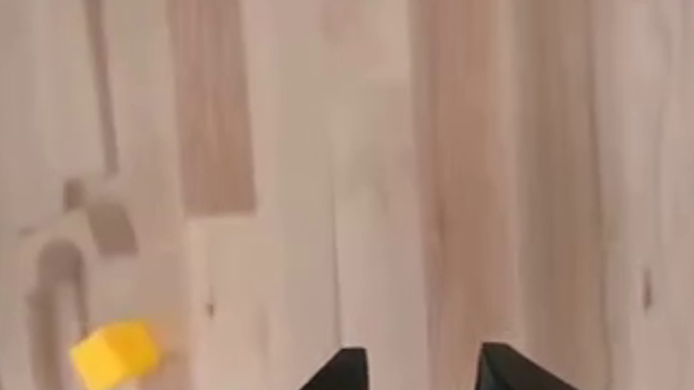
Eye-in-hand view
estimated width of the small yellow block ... 29 millimeters
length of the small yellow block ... 42 millimeters
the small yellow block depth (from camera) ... 370 millimeters
